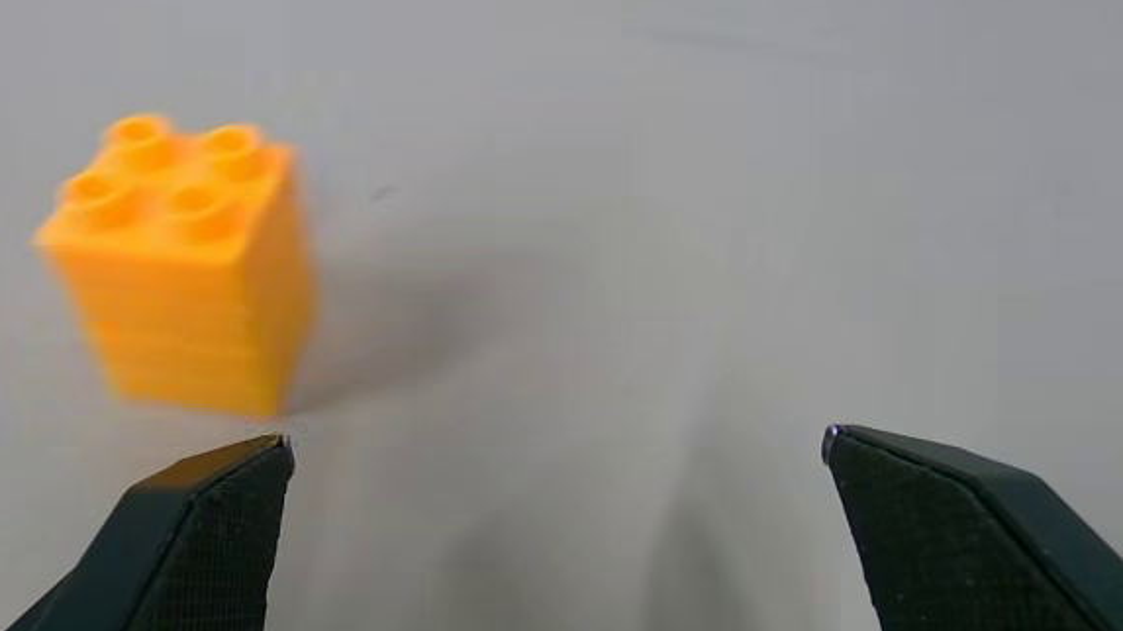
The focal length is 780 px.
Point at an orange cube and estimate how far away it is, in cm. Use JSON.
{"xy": [181, 257], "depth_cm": 11.8}
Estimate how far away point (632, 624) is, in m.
0.12
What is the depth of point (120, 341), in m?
0.13
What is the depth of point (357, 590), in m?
0.12
